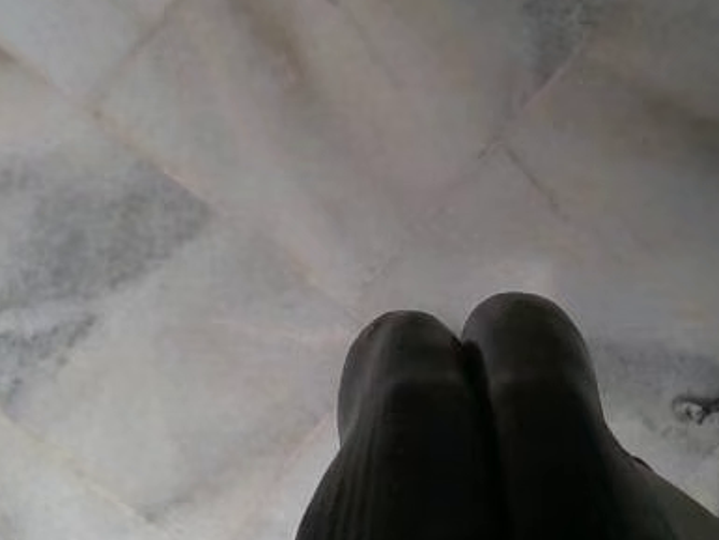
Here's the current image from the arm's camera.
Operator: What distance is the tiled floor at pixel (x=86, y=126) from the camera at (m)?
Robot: About 0.667 metres.
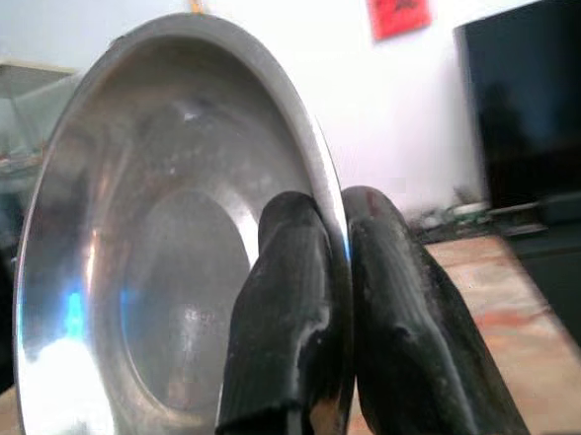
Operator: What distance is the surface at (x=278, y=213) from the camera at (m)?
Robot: About 0.079 metres.
